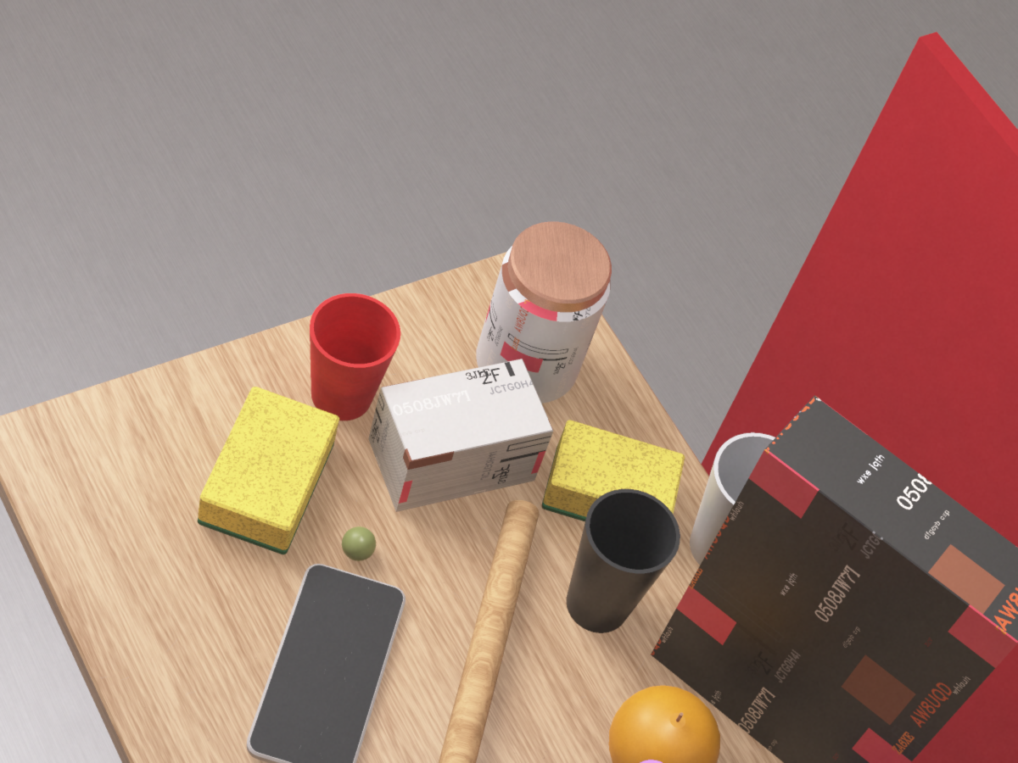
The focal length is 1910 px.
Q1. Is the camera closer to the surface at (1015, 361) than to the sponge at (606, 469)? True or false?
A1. False.

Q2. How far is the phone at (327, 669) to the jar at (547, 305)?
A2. Approximately 1.0 ft.

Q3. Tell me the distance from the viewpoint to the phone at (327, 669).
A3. Approximately 4.4 ft.

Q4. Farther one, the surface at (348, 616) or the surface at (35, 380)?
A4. The surface at (35, 380).

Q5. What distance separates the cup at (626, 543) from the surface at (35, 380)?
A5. Approximately 4.3 ft.

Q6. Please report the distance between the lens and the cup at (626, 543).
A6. Approximately 4.6 ft.

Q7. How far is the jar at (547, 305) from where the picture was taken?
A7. Approximately 4.6 ft.

